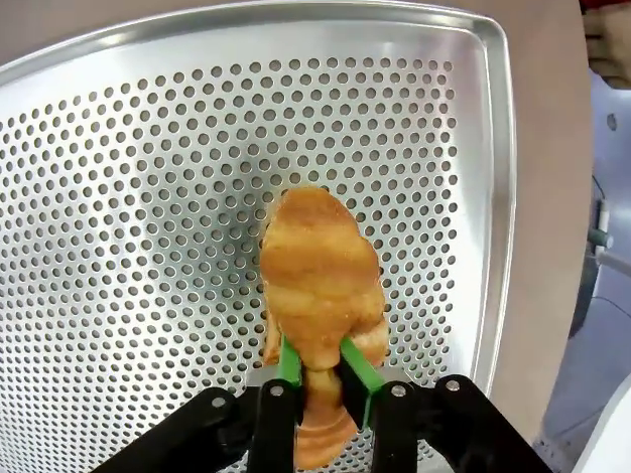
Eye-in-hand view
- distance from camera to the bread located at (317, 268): 5 inches
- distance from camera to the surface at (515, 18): 6 inches
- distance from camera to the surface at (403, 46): 6 inches
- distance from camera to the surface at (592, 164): 7 inches
